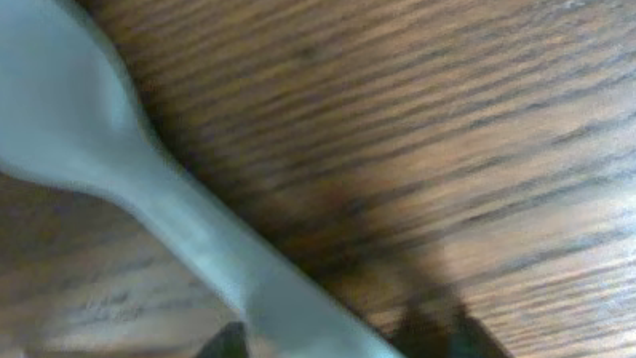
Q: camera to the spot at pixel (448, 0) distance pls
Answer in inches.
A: 3.1 in, roughly.
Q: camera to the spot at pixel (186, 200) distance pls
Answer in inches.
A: 3.8 in, roughly.
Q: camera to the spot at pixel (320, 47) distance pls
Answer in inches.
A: 3.3 in, roughly.
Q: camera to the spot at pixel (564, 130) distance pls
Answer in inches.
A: 3.2 in, roughly.
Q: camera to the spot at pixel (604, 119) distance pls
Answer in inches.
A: 3.1 in, roughly.
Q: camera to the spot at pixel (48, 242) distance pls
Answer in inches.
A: 4.4 in, roughly.
